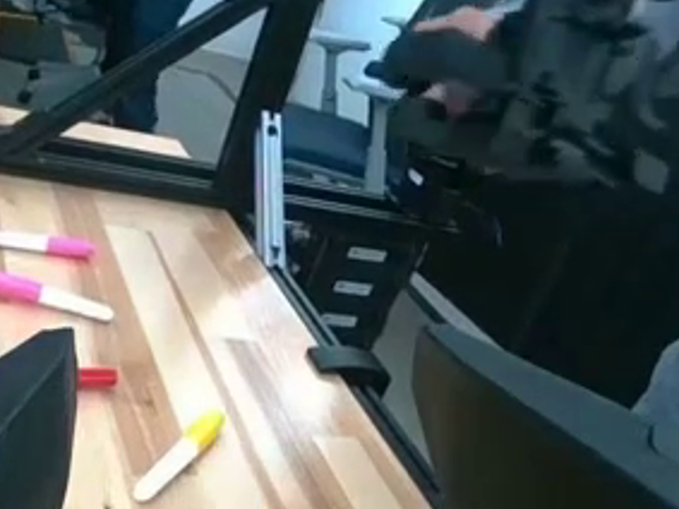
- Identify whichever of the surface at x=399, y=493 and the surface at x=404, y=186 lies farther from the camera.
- The surface at x=404, y=186 is further away.
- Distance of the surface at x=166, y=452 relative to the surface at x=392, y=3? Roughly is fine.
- Best guess: 3530 millimetres.
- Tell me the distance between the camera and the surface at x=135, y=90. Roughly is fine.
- It's roughly 678 millimetres from the lens.
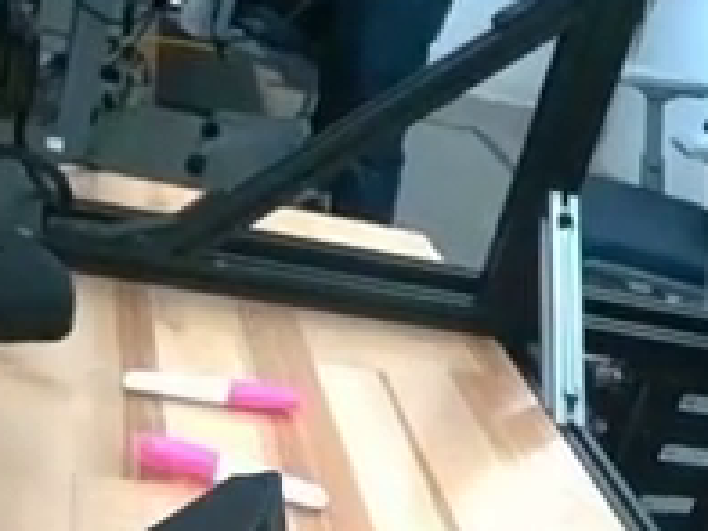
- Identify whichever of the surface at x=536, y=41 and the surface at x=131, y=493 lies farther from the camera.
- The surface at x=536, y=41 is further away.
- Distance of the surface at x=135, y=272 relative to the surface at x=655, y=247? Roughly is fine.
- Best guess: 1679 millimetres.
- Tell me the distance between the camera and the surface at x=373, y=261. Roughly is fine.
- It's roughly 788 millimetres from the lens.
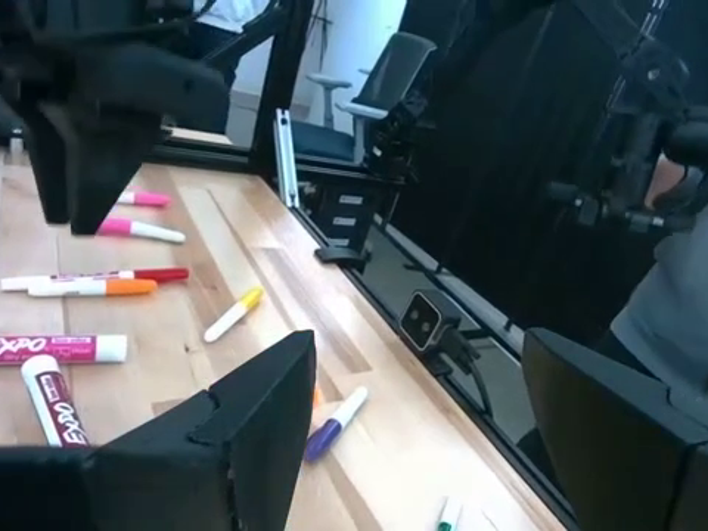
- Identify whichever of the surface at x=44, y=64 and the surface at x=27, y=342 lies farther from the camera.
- The surface at x=27, y=342 is further away.
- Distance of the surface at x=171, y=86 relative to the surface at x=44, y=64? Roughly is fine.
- Best guess: 77 millimetres.
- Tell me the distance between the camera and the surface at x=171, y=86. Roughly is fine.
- It's roughly 225 millimetres from the lens.
